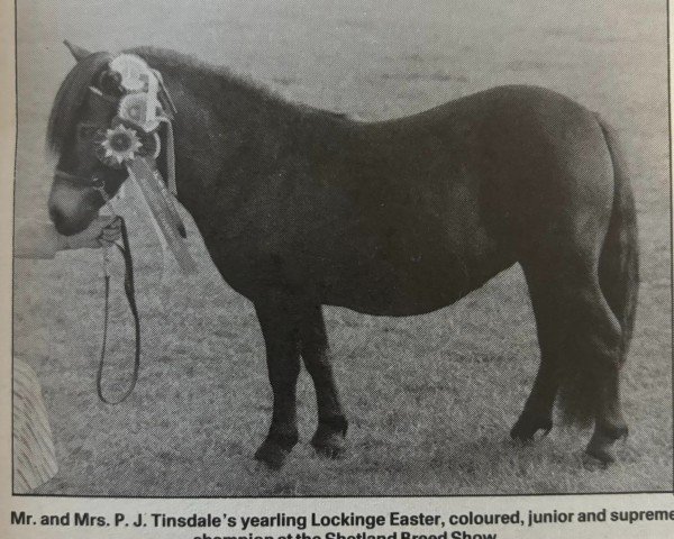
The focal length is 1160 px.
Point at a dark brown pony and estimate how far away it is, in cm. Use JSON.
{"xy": [390, 222], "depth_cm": 304.0}
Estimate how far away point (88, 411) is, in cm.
304.7
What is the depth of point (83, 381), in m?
3.05
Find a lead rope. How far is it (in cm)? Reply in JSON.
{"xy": [130, 302], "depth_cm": 307.1}
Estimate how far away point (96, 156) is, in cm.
308.4
